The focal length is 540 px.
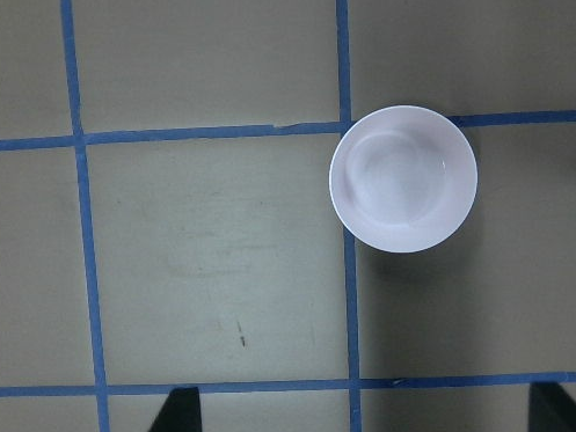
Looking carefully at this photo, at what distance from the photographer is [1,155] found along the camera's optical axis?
1.639 feet

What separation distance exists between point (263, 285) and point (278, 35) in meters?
0.223

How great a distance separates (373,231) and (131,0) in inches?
11.37

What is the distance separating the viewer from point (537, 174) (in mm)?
459

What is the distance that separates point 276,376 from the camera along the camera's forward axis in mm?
507

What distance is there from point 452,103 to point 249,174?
0.188 metres

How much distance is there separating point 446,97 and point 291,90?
135 millimetres

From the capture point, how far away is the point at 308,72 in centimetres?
46.4

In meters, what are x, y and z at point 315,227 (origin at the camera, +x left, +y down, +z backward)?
(-0.025, 0.010, -0.483)

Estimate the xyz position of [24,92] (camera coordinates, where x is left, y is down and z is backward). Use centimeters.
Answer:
(23.3, -11.0, -48.9)

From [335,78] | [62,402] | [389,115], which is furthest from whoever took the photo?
[62,402]

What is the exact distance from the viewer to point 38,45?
48.2 cm

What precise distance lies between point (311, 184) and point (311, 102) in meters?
0.072

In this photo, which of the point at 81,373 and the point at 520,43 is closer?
the point at 520,43

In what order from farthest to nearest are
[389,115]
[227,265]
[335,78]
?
[227,265]
[335,78]
[389,115]

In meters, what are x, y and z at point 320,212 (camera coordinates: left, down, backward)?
(-0.029, -0.003, -0.481)

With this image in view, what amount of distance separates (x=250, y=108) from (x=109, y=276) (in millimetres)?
202

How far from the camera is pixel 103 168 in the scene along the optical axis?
1.617 feet

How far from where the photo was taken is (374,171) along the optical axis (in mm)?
468

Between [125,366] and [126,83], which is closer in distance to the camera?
[126,83]

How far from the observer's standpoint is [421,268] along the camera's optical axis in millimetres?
480

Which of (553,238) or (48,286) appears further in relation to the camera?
(48,286)

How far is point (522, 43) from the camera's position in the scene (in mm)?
444
